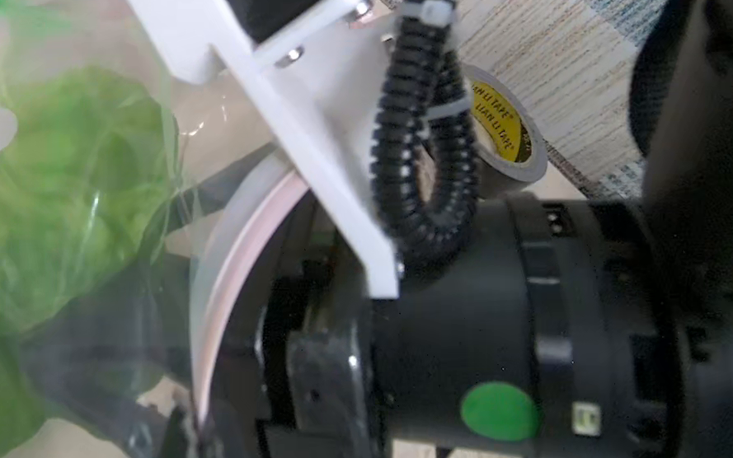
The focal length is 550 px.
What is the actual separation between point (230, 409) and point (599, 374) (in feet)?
0.26

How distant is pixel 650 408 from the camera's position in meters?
0.14

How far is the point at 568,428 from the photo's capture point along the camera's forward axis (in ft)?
0.47

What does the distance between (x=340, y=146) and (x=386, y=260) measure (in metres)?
0.03

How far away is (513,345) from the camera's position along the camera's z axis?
13.9 cm

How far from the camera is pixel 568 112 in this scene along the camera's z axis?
0.57m

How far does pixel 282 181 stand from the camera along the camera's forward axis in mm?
121

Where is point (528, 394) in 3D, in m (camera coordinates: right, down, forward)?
(0.031, 0.031, 0.141)

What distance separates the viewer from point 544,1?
1.717 feet

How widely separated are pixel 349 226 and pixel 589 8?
47.0cm

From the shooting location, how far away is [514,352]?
0.14 metres

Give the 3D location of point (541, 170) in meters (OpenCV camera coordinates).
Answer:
(0.122, -0.045, 0.465)

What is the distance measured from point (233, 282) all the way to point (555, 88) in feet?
1.65

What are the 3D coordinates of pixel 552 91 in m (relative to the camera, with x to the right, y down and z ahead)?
(0.163, -0.123, 0.563)

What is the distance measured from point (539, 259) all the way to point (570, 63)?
450mm

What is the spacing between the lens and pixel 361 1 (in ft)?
0.36

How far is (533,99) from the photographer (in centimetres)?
57.4
